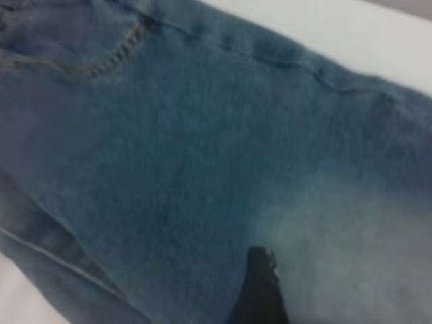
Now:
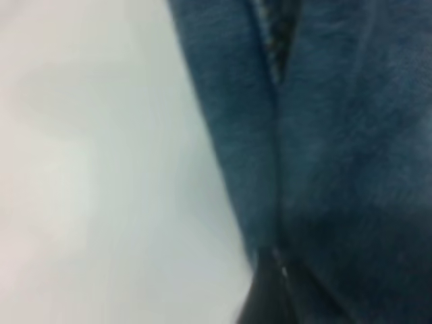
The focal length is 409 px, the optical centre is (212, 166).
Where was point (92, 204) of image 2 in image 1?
out of view
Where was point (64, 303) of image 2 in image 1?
out of view
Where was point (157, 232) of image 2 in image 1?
out of view
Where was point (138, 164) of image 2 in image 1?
out of view
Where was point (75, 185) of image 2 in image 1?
out of view
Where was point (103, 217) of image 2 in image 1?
out of view
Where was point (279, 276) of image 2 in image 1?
on the gripper
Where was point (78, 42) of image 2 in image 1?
out of view
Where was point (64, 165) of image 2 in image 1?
out of view
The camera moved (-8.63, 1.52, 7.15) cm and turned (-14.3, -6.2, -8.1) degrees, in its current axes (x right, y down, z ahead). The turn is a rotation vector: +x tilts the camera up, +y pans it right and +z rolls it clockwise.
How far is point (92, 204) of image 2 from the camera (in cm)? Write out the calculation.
Match in image 1: out of view, so can't triangulate
Estimated depth ≈ 17.7 cm
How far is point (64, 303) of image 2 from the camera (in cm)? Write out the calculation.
Match in image 1: out of view, so can't triangulate
Estimated depth ≈ 17.0 cm
